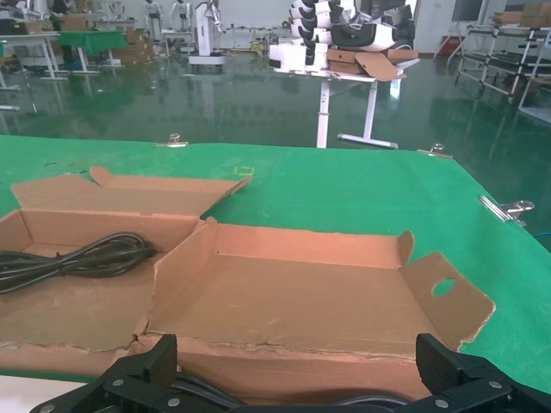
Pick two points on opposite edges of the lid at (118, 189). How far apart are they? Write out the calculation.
Actual span ≈ 30.1 cm
Edge pixels: (11, 186), (228, 194)
Span in the image = √((228 − 11)² + (194 − 186)²) = 217 px
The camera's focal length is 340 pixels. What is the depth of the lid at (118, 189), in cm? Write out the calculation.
Depth = focal length × actual span ÷ span in the image = 340 × 30.1 ÷ 217 = 47.2 cm
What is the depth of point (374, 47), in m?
1.608
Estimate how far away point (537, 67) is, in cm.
348.4
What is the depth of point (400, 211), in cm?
51.1
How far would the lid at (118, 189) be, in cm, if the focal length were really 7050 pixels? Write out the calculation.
Depth = focal length × actual span ÷ span in the image = 7050 × 30.1 ÷ 217 = 977.9 cm
